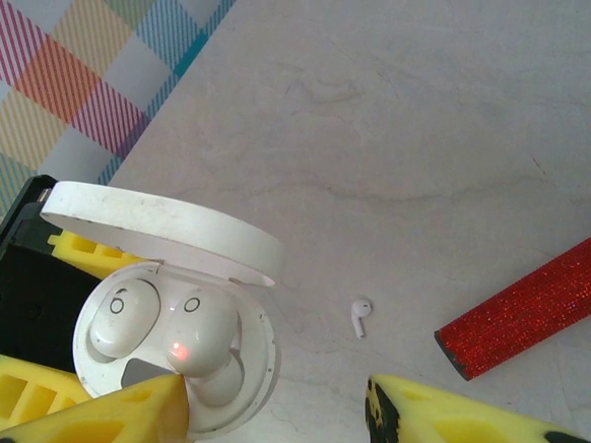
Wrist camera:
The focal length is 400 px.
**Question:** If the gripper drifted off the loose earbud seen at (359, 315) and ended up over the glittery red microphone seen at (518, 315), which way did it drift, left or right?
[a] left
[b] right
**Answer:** b

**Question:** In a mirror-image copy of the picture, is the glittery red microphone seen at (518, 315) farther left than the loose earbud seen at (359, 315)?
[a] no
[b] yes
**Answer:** b

